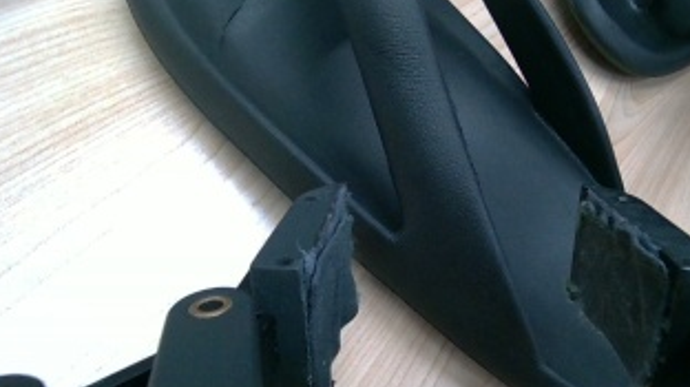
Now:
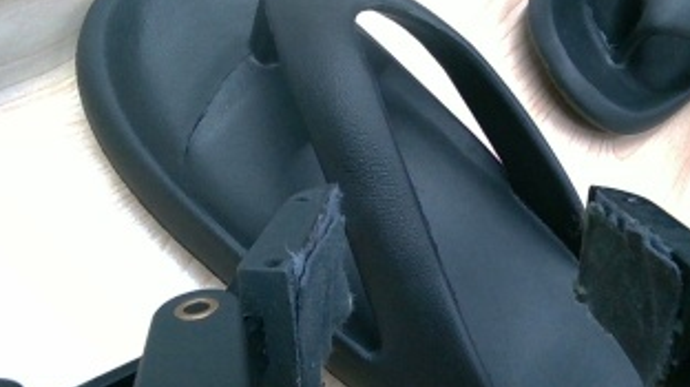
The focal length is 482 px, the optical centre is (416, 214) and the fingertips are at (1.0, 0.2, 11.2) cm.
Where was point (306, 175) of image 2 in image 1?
[335, 75]
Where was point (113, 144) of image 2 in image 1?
[152, 26]
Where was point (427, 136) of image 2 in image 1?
[452, 49]
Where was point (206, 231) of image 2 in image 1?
[239, 108]
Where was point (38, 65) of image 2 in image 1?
out of view
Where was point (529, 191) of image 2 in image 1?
[551, 109]
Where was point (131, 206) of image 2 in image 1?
[166, 91]
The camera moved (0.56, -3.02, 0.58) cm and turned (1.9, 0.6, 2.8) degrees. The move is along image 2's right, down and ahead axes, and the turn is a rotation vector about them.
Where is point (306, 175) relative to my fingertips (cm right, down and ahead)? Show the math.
Match in image 1: (335, 75)
Lens distortion: small
With the camera's turn undone = (335, 75) rotated by (-1.9, -0.6, -2.8) degrees = (324, 96)
Parallax in y = 96 - 175 = -79 px
Pixels from centre = 96 - 214 = -118 px
Depth = (focal length · move down - pixels from centre · move ahead) / parallax = (482 · (-3.02) - (-118) · 0.58) / (-79) = (-1455.64 - (-68.44)) / (-79) = -1387.2 / (-79) = 17.6 cm
Right of the camera = (x - centre x) · depth / focal length = (306 - 416) · 17.6 / 482 = -4.0 cm
Down from the camera = (y - centre y) · depth / focal length = (175 - 214) · 17.6 / 482 = -1.4 cm
From the fingertips = (right, down, depth) - fingertips = (-4.0, -1.4, 17.6) - (1.0, 0.2, 11.2) = (-5.0, -1.6, 6.4) cm
Between the fingers? no
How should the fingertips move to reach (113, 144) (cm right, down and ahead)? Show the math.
Match in image 1: (152, 26)
Lens distortion: small
With the camera's turn undone = (152, 26) rotated by (-1.9, -0.6, -2.8) degrees = (140, 56)
Parallax in y = 56 - 144 = -88 px
Pixels from centre = 56 - 214 = -158 px
Depth = (focal length · move down - pixels from centre · move ahead) / parallax = (482 · (-3.02) - (-158) · 0.58) / (-88) = (-1455.64 - (-91.64)) / (-88) = -1364 / (-88) = 15.5 cm
Right of the camera = (x - centre x) · depth / focal length = (113 - 416) · 15.5 / 482 = -9.7 cm
Down from the camera = (y - centre y) · depth / focal length = (144 - 214) · 15.5 / 482 = -2.3 cm
From the fingertips = (right, down, depth) - fingertips = (-9.7, -2.3, 15.5) - (1.0, 0.2, 11.2) = (-10.7, -2.5, 4.3) cm
Between the fingers? no
